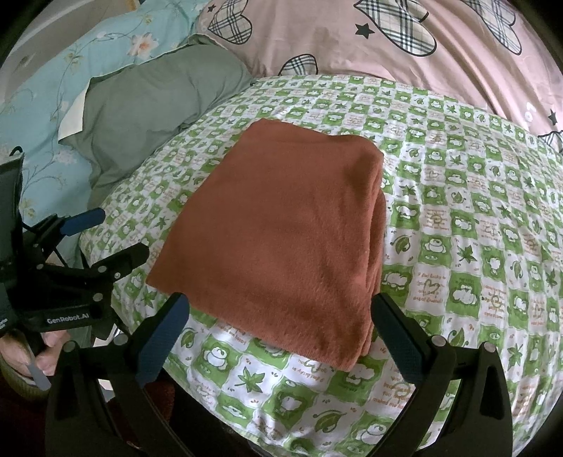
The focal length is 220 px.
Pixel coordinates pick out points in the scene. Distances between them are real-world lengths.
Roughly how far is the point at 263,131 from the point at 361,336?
0.32 meters

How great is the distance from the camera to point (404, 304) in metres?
0.17

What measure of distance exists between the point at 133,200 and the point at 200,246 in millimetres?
265

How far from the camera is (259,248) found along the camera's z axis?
0.20 m

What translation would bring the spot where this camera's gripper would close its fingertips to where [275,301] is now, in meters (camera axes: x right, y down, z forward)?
(-0.004, 0.020, 0.049)

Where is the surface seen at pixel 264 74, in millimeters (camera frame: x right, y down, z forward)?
(-43, -489, 537)

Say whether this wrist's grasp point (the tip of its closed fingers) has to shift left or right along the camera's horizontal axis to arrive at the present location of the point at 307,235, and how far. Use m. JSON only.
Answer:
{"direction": "right", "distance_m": 0.025}

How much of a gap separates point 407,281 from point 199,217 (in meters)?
0.23

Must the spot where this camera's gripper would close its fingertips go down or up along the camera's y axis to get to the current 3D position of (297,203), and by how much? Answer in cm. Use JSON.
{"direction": "up", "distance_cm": 6.8}

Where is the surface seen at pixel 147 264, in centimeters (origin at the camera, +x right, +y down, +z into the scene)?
(-18.1, 4.1, 26.0)

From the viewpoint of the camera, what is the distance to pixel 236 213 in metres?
0.23

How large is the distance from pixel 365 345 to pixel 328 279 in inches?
2.60

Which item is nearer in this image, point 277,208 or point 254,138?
point 277,208

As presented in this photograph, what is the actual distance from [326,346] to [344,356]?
1.7cm

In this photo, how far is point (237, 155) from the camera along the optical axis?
300mm

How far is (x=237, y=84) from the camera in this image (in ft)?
1.71

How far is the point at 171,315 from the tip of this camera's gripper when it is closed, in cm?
6.6

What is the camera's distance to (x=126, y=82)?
352mm

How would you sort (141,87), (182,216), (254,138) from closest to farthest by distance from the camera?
(182,216)
(254,138)
(141,87)

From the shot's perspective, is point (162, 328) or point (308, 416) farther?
point (308, 416)

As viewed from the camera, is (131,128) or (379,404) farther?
(131,128)

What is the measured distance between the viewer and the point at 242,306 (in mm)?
182

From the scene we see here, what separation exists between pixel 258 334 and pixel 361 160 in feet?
0.71

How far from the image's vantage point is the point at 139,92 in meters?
0.38

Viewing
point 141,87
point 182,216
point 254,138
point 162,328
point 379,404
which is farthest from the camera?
point 141,87

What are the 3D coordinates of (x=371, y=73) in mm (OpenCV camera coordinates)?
(230, -399, 398)

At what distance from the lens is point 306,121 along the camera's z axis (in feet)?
1.24
